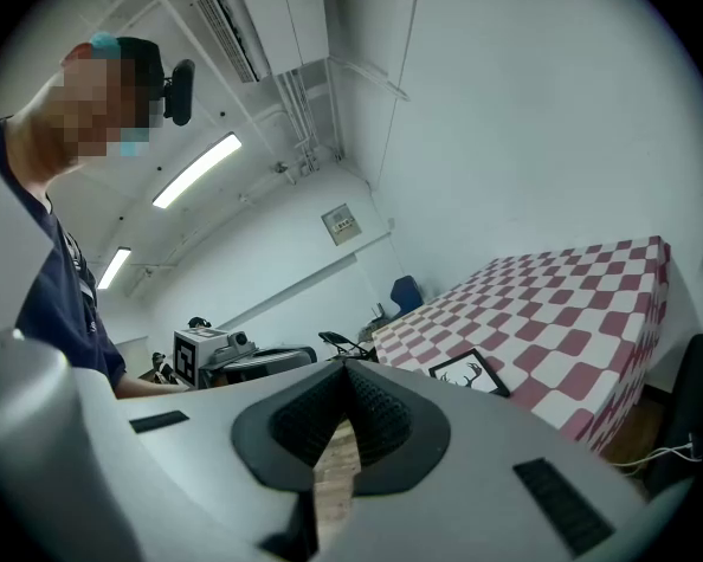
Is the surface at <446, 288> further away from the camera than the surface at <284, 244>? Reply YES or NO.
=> NO
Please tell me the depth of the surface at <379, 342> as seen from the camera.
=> 3.0 ft
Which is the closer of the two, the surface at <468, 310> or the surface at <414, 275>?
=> The surface at <468, 310>
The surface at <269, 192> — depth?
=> 8.9 ft
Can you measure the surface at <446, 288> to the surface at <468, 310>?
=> 5.0 ft
